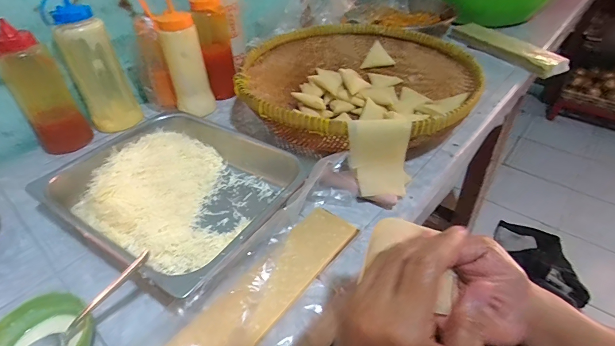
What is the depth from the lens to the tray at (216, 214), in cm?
51.7
